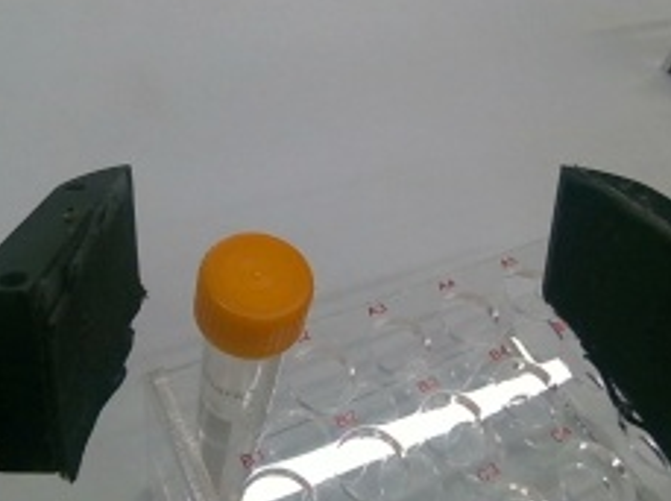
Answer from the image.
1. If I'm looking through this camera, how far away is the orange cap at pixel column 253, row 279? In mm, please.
About 112 mm
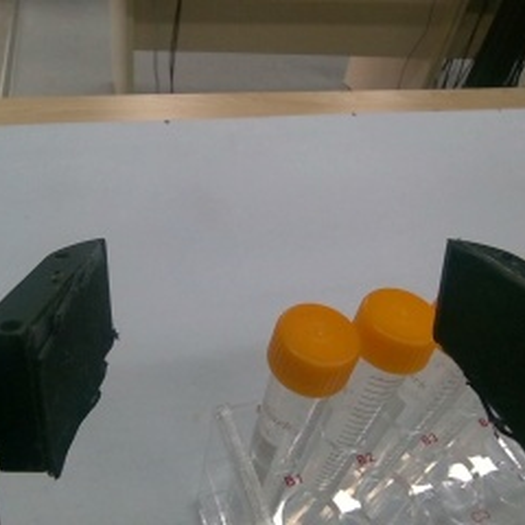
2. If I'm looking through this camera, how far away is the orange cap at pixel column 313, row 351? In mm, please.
About 108 mm
